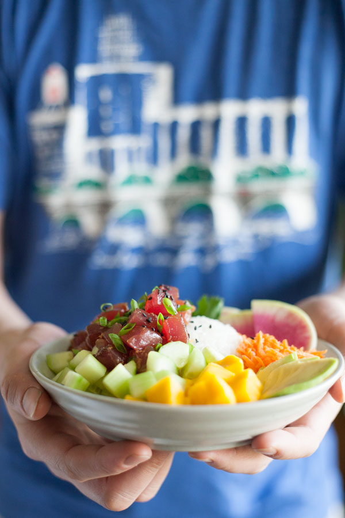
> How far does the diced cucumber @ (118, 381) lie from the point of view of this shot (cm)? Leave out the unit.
46.0
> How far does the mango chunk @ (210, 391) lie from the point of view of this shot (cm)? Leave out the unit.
43.9
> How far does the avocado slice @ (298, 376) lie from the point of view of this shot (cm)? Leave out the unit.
46.0
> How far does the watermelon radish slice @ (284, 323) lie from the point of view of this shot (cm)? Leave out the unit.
60.9
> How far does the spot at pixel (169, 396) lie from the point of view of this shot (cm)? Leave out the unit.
43.5
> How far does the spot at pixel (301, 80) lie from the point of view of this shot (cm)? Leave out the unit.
73.9
